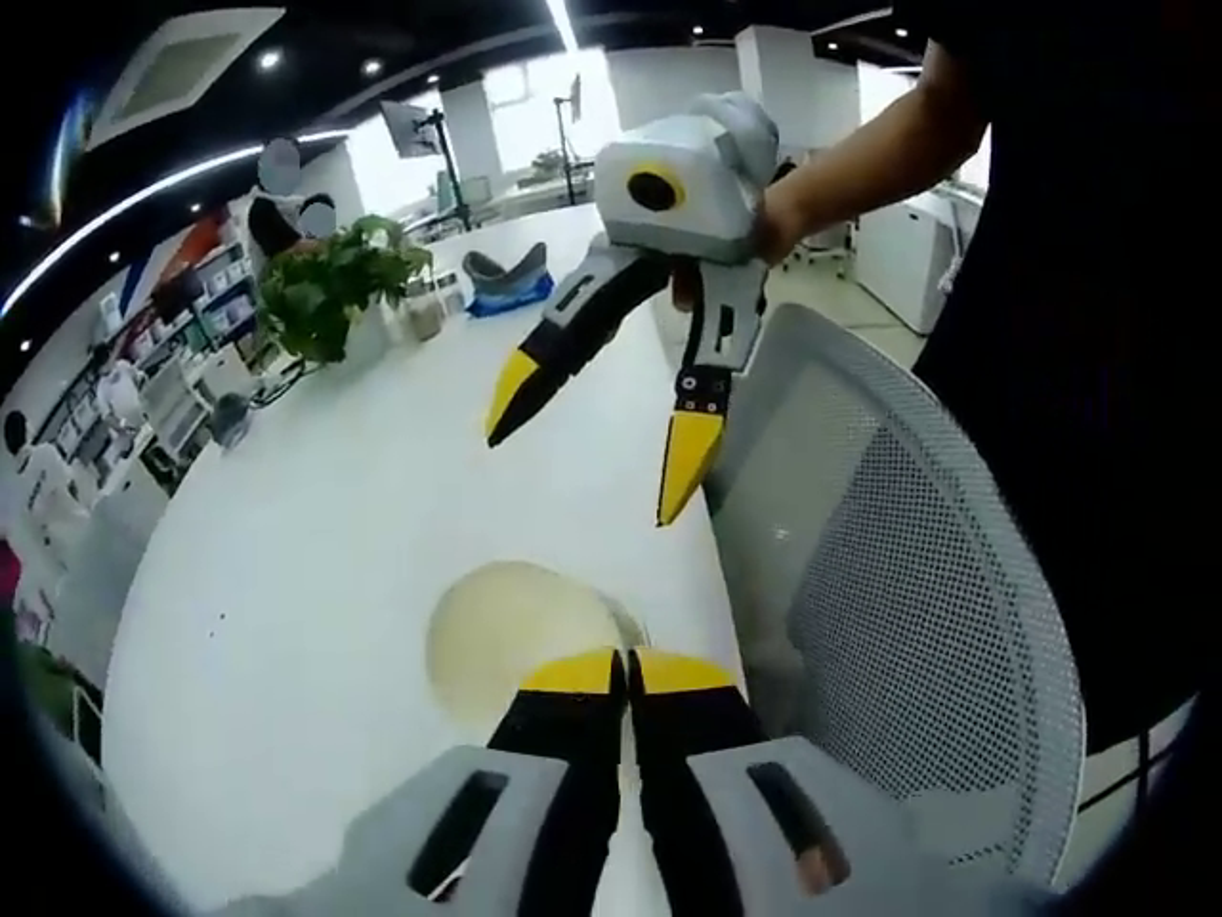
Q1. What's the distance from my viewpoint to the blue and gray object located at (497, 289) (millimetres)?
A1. 697

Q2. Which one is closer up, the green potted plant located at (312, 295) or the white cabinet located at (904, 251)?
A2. green potted plant

